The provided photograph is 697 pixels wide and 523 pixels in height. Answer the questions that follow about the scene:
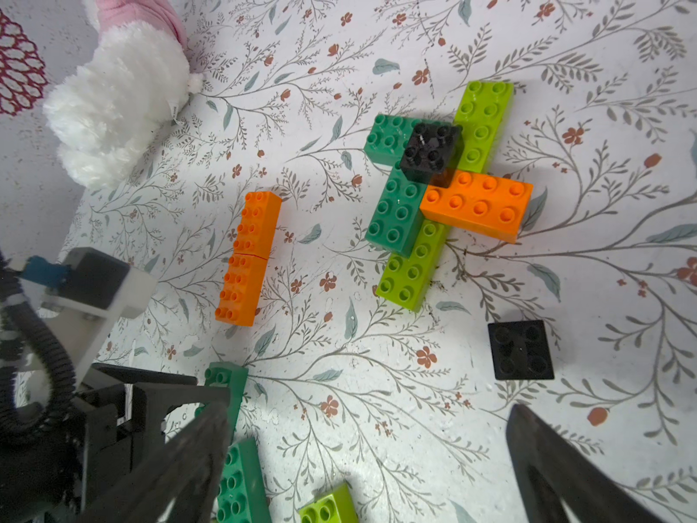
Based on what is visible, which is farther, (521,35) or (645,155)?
(521,35)

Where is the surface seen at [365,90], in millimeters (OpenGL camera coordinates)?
(19, 168, -304)

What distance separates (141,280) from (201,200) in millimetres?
215

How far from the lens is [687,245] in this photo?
6.18 inches

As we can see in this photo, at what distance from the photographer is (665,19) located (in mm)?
186

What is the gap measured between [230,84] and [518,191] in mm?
421

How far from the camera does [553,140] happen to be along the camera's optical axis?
0.204 m

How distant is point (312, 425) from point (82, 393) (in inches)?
5.92

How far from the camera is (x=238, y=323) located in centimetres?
28.9

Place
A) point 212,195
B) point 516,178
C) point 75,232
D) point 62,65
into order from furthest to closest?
point 62,65 → point 75,232 → point 212,195 → point 516,178

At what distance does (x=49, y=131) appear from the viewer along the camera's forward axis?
577mm

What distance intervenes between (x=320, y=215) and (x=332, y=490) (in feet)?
0.711

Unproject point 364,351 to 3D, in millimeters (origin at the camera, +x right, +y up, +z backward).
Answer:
(14, -68, -239)

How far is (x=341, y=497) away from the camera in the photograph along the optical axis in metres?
0.212

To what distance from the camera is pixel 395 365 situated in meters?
0.224

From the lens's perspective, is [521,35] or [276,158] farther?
[276,158]

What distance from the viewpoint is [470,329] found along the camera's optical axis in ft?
0.668
